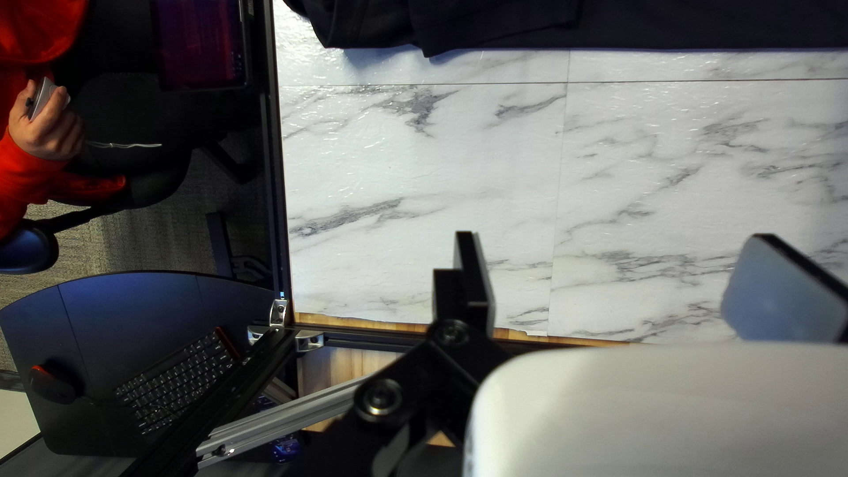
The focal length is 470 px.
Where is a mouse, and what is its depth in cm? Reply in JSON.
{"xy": [54, 384], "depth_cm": 92.3}
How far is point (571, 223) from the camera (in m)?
0.50
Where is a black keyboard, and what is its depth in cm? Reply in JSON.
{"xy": [157, 395], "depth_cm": 88.3}
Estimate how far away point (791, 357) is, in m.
0.08
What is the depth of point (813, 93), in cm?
43.0
